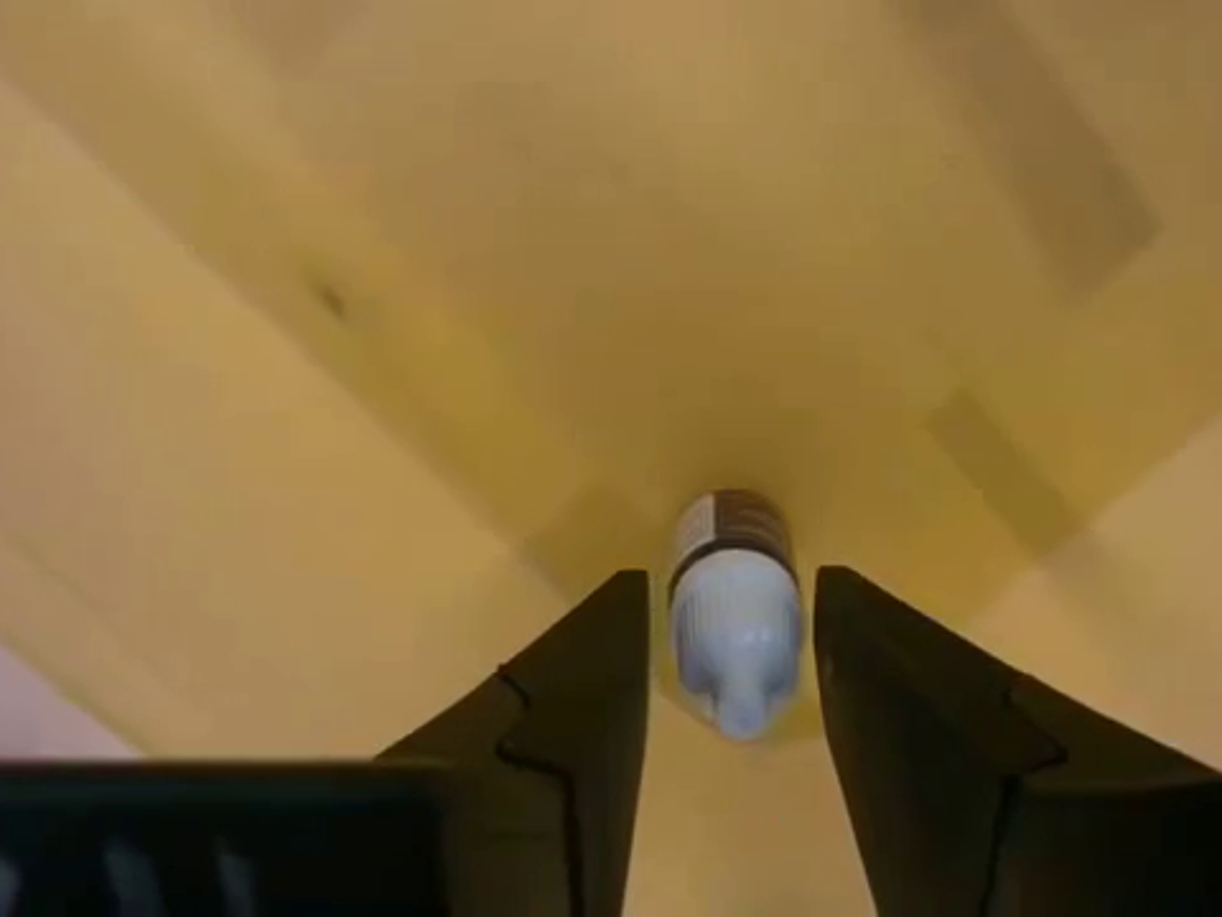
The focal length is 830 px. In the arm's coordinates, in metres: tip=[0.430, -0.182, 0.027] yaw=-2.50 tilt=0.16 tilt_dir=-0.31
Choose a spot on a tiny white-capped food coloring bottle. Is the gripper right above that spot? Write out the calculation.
Tiny white-capped food coloring bottle: at (734, 612)
Going straight down, the gripper lands at: (739, 610)
Offset right in the image ≈ 0.000 m
Offset up in the image ≈ 0.003 m
Image right, in the arm's axes = (cos(yaw), sin(yaw)) = (cos(-2.50), sin(-2.50)) = (-0.801, -0.598)
Image up, in the arm's axes = (-sin(yaw), cos(yaw)) = (0.598, -0.801)
Move = offset right × image right + offset up × image up = 0.000 × (-0.801, -0.598) + 0.003 × (0.598, -0.801) = (0.002, -0.002) m
Goal = tip + move = (0.430, -0.182) + (0.002, -0.002) = (0.432, -0.184) m
Distance to move = √(0.002² + (-0.002)²) = 0.003 m
Lined up (within 0.02 m)? 0.003 < 0.02, so yes
